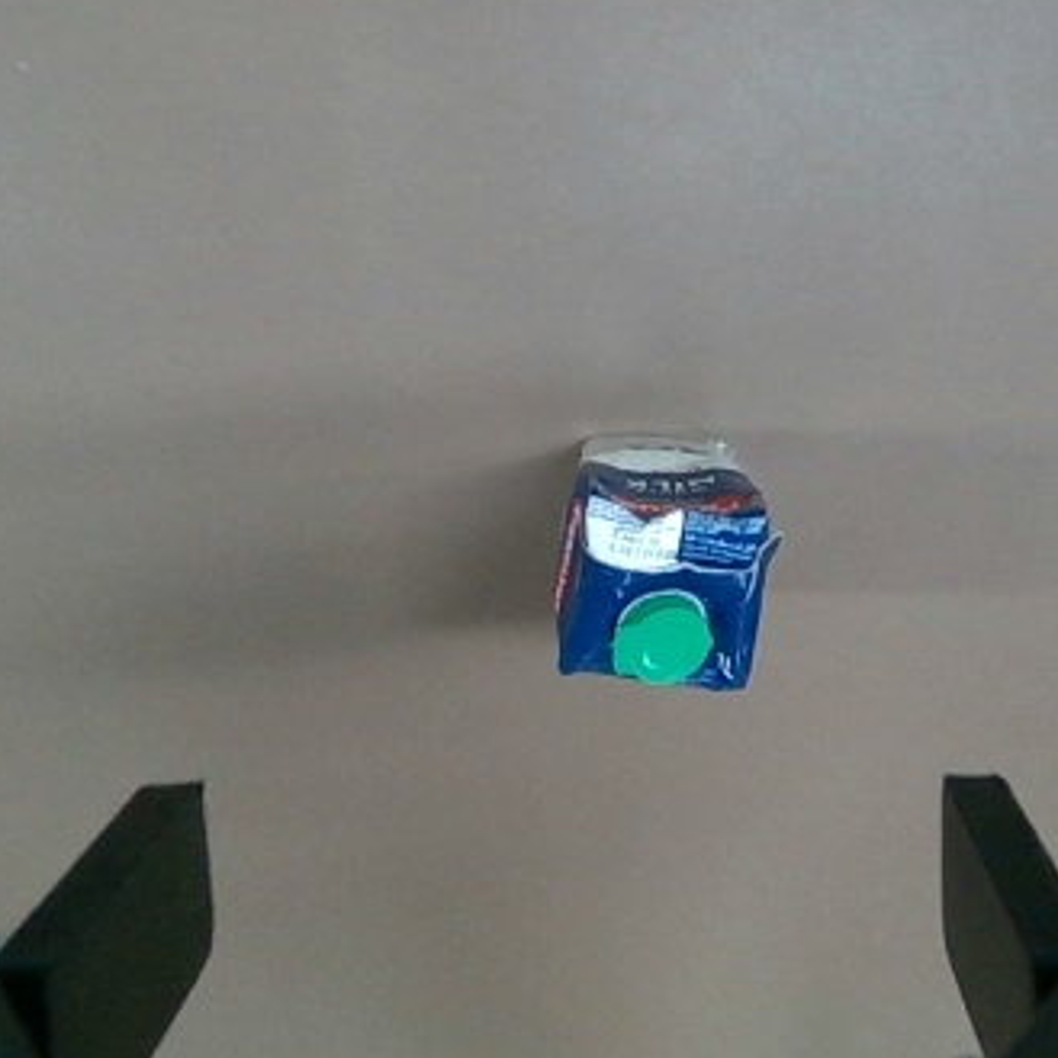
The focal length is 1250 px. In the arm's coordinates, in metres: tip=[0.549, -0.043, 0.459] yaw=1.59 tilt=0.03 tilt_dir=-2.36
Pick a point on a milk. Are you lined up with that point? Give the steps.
Milk: pixel (664, 596)
Spot straight below the gripper: (645, 377)
Error right in the image ≈ 0.010 m
Error up in the image ≈ -0.051 m
Image right, in the arm's axes = (cos(yaw), sin(yaw)) = (cos(1.59), sin(1.59)) = (-0.019, 1.000)
Image up, in the arm's axes = (-sin(yaw), cos(yaw)) = (-1.000, -0.019)
Move = error right × image right + error up × image up = 0.010 × (-0.019, 1.000) + (-0.051) × (-1.000, -0.019) = (0.051, 0.011) m
New position = tip + move = (0.549, -0.043) + (0.051, 0.011) = (0.600, -0.032) m
Distance to move = √(0.051² + 0.011²) = 0.052 m
Lined up (within 0.02 m)? 0.052 ≥ 0.02, so no
